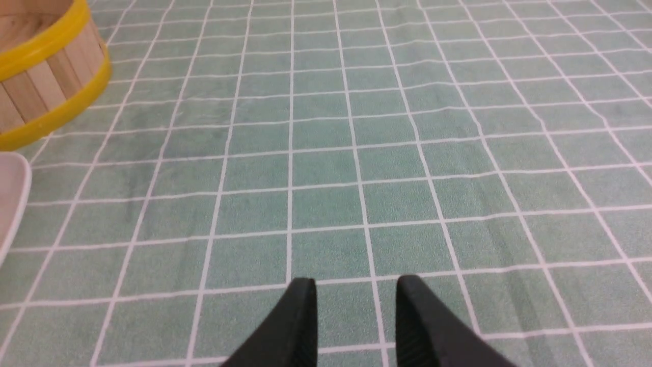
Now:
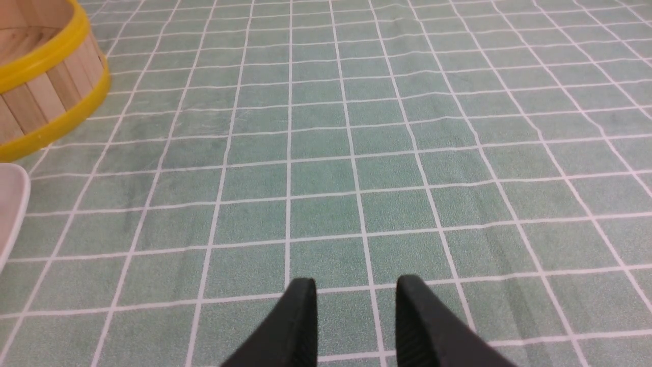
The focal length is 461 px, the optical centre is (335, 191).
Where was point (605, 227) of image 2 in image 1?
[608, 219]
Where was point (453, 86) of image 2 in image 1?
[456, 76]
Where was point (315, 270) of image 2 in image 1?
[316, 262]
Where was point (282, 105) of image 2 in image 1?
[284, 95]
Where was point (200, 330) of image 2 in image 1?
[202, 320]
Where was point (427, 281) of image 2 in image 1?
[428, 274]
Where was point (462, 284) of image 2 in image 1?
[464, 276]
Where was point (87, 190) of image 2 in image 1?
[88, 179]
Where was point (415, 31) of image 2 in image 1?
[418, 19]
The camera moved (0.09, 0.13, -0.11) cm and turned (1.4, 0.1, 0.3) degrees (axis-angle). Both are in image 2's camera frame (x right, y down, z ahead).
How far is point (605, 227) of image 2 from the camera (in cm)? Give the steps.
In image 1: (608, 219)
Lens distortion: small
Without the rotation = (608, 219) rotated by (-1.4, -0.1, -0.3) degrees = (608, 229)
Parallax in x = 608 - 605 = 3 px, too small to triangulate
Depth by eye ≈ 28.3 cm
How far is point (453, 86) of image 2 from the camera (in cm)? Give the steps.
In image 1: (456, 76)
Lens distortion: small
Without the rotation = (456, 76) rotated by (-1.4, -0.1, -0.3) degrees = (454, 87)
Parallax in x = 454 - 453 = 1 px, too small to triangulate
Depth by eye ≈ 41.0 cm
